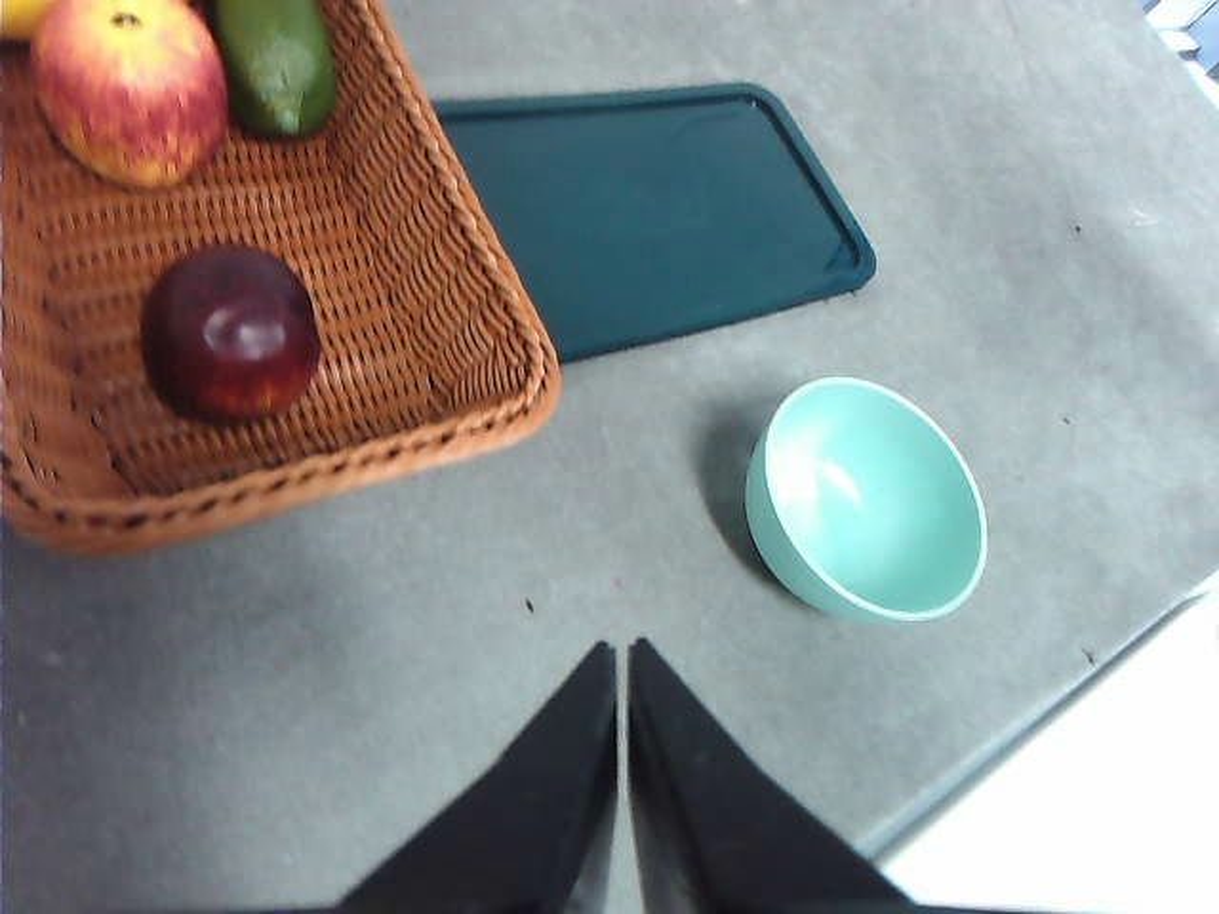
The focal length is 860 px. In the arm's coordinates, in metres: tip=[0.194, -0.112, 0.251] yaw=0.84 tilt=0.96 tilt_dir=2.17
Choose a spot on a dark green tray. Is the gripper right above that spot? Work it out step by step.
Dark green tray: pixel (648, 210)
Where the gripper would land: (415, 873)
Gap right in the image ≈ 0.087 m
Gap up in the image ≈ 0.349 m
Image right, in the arm's axes = (cos(yaw), sin(yaw)) = (cos(0.84), sin(0.84)) = (0.667, 0.745)
Image up, in the arm's axes = (-sin(yaw), cos(yaw)) = (-0.745, 0.667)
Move = gap right × image right + gap up × image up = 0.087 × (0.667, 0.745) + 0.349 × (-0.745, 0.667) = (-0.202, 0.298) m
Goal = tip + move = (0.194, -0.112) + (-0.202, 0.298) = (-0.008, 0.186) m
Distance to move = √((-0.202)² + 0.298²) = 0.360 m
Lined up (within 0.02 m)? 0.360 ≥ 0.02, so no
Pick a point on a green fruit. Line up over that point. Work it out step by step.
Green fruit: pixel (277, 59)
Where the gripper would land: (415, 873)
Gap right in the image ≈ -0.107 m
Gap up in the image ≈ 0.304 m
Image right, in the arm's axes = (cos(yaw), sin(yaw)) = (cos(0.84), sin(0.84)) = (0.667, 0.745)
Image up, in the arm's axes = (-sin(yaw), cos(yaw)) = (-0.745, 0.667)
Move = gap right × image right + gap up × image up = -0.107 × (0.667, 0.745) + 0.304 × (-0.745, 0.667) = (-0.298, 0.123) m
Goal = tip + move = (0.194, -0.112) + (-0.298, 0.123) = (-0.104, 0.011) m
Distance to move = √((-0.298)² + 0.123²) = 0.322 m
Lined up already (within 0.02 m)? 0.322 ≥ 0.02, so no
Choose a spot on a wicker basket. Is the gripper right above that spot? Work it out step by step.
Wicker basket: pixel (427, 303)
Where the gripper would land: (415, 873)
Gap right in the image ≈ -0.028 m
Gap up in the image ≈ 0.225 m
Image right, in the arm's axes = (cos(yaw), sin(yaw)) = (cos(0.84), sin(0.84)) = (0.667, 0.745)
Image up, in the arm's axes = (-sin(yaw), cos(yaw)) = (-0.745, 0.667)
Move = gap right × image right + gap up × image up = -0.028 × (0.667, 0.745) + 0.225 × (-0.745, 0.667) = (-0.186, 0.129) m
Goal = tip + move = (0.194, -0.112) + (-0.186, 0.129) = (0.008, 0.017) m
Distance to move = √((-0.186)² + 0.129²) = 0.226 m
Lined up (within 0.02 m)? 0.226 ≥ 0.02, so no
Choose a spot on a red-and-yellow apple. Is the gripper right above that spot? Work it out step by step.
Red-and-yellow apple: pixel (130, 86)
Where the gripper would land: (415, 873)
Gap right in the image ≈ -0.149 m
Gap up in the image ≈ 0.252 m
Image right, in the arm's axes = (cos(yaw), sin(yaw)) = (cos(0.84), sin(0.84)) = (0.667, 0.745)
Image up, in the arm's axes = (-sin(yaw), cos(yaw)) = (-0.745, 0.667)
Move = gap right × image right + gap up × image up = -0.149 × (0.667, 0.745) + 0.252 × (-0.745, 0.667) = (-0.287, 0.057) m
Goal = tip + move = (0.194, -0.112) + (-0.287, 0.057) = (-0.093, -0.055) m
Distance to move = √((-0.287)² + 0.057²) = 0.293 m
Lined up (within 0.02 m)? 0.293 ≥ 0.02, so no
